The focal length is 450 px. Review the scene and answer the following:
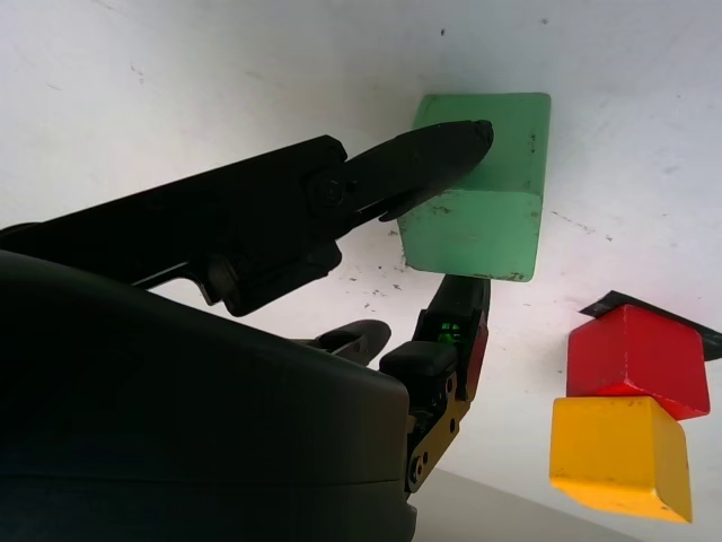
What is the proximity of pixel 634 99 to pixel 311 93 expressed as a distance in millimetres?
118

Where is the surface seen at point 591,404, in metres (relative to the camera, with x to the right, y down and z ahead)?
(0.115, 0.069, 0.229)

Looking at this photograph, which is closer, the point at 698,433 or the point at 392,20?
the point at 392,20

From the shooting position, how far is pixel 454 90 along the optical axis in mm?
162

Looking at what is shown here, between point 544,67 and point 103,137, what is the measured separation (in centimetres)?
22.7

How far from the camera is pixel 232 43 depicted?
0.171m

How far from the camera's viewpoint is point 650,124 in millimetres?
151

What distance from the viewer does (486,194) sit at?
0.134 meters

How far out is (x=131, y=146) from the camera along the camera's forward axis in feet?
0.795

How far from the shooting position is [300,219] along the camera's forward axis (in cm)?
8.9

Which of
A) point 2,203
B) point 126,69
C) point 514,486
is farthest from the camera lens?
point 514,486

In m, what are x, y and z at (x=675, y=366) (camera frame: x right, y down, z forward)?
(0.154, 0.048, 0.222)

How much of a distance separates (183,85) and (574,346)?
0.827ft

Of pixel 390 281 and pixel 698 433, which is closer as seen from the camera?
pixel 390 281

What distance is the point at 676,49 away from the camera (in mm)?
130

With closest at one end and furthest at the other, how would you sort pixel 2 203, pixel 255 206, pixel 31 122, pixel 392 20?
pixel 255 206 < pixel 392 20 < pixel 31 122 < pixel 2 203

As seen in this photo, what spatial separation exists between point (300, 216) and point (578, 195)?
142 mm

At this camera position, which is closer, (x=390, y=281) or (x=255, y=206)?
(x=255, y=206)

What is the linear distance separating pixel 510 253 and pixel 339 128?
0.093 m

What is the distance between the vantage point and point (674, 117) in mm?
147

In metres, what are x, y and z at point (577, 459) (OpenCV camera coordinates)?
(0.103, 0.093, 0.220)

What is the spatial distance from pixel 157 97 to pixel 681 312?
28.4 cm

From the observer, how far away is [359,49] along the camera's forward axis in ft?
0.521
